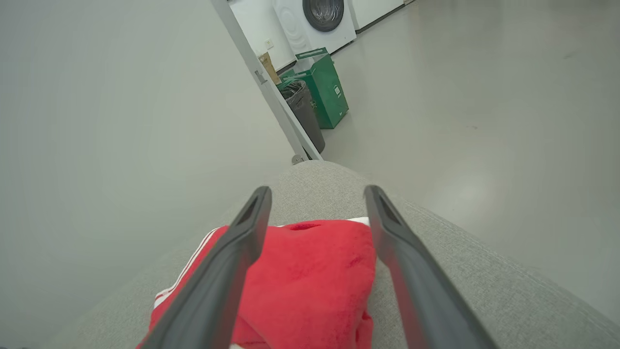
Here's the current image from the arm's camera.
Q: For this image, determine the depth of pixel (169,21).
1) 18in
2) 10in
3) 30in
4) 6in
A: 1) 18in
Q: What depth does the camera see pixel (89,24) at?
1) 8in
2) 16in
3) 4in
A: 2) 16in
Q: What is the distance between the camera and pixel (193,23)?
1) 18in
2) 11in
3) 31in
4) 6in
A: 1) 18in
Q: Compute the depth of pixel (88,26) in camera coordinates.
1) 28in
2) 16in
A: 2) 16in
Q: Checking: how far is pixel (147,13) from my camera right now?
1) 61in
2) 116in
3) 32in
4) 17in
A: 4) 17in
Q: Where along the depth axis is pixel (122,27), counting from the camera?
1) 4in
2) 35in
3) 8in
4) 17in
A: 4) 17in
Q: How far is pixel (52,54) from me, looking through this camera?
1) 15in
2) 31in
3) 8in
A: 1) 15in
